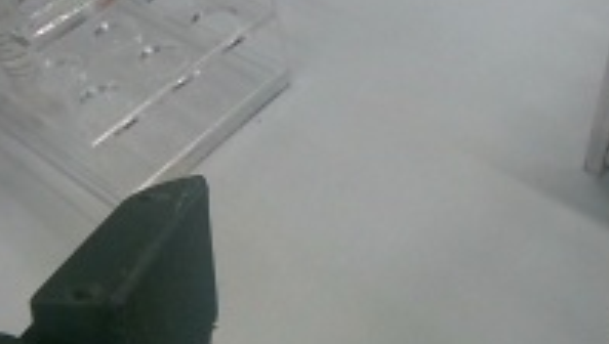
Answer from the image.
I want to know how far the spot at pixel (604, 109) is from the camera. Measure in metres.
0.189

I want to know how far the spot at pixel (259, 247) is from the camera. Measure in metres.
0.211

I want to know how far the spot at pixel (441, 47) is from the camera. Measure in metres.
0.261

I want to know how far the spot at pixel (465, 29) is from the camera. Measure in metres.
0.266

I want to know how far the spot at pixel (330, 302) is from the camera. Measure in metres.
0.193

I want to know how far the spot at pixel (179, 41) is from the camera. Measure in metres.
0.234

